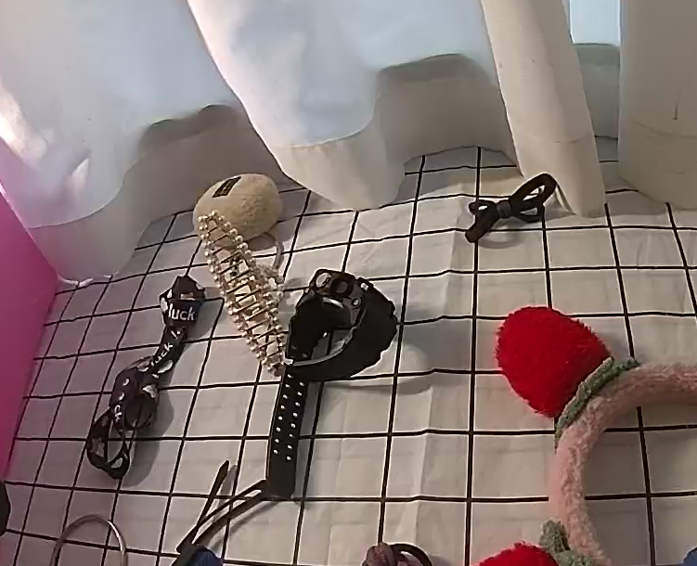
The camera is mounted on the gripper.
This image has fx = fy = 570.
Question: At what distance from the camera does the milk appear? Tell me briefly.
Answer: I can't spot any milk.

Question: What is the depth value of the spot at pixel x=12, y=250? Use a full sentence.
Answer: Relative to the camera, the spot at pixel x=12, y=250 sits at a depth of 18.1 inches.

Question: Point to a pink strawberry headband, then give the depth in inches.
Answer: x=579, y=461, 9.4 inches

